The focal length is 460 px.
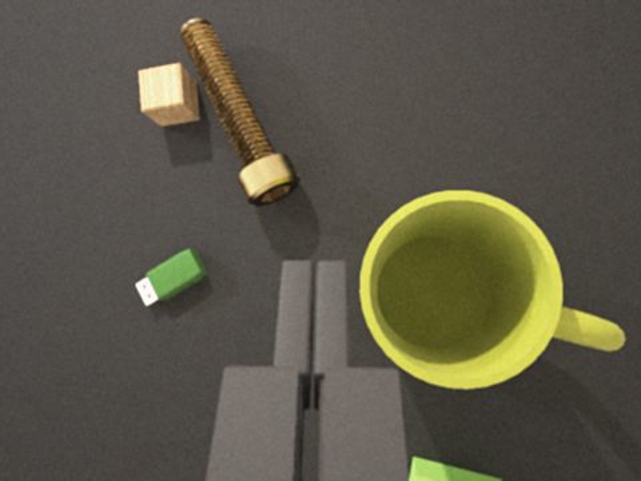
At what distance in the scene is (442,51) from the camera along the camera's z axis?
0.265m

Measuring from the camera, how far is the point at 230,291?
0.266m

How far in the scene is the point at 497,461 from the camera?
234mm

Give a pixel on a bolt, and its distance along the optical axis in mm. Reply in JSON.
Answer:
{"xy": [239, 119], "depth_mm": 252}

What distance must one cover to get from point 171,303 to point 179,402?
0.056 metres

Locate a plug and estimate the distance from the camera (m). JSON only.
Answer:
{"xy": [171, 277], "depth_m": 0.261}

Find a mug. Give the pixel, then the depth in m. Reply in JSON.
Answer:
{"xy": [469, 291], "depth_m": 0.242}

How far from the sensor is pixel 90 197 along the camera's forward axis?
0.287m

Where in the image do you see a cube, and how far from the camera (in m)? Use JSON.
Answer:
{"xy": [168, 95], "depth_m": 0.260}

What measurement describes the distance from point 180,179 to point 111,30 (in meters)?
0.113

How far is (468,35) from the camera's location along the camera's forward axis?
0.866ft

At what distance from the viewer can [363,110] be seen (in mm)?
268

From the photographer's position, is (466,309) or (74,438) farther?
(74,438)

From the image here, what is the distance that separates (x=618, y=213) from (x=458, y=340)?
0.354ft

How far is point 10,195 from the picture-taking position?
29.5 cm

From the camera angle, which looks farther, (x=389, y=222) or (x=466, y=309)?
(x=466, y=309)

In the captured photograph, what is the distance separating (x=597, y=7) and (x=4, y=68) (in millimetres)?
367

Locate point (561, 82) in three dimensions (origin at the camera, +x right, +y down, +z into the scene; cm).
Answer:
(13.4, -8.8, 25.3)

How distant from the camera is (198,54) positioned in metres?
0.261

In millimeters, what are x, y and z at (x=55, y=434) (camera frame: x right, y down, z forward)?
(-153, 112, 271)
